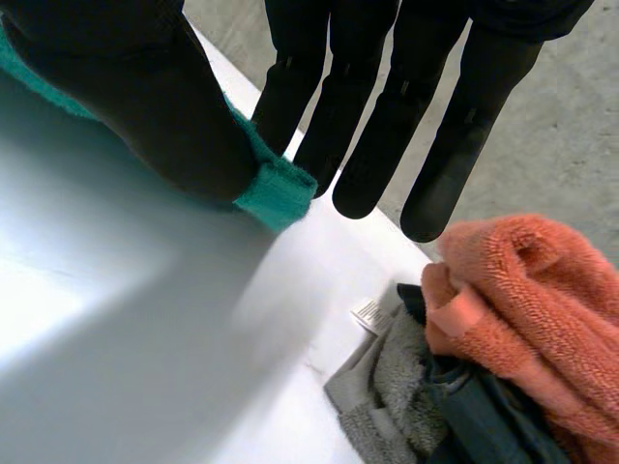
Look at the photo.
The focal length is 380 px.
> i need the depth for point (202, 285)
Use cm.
23.0 centimetres.
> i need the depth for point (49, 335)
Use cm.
16.0 centimetres.
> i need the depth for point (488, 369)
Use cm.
18.3 centimetres.
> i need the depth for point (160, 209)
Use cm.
24.2 centimetres.
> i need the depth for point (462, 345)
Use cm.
18.3 centimetres.
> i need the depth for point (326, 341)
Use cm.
27.6 centimetres.
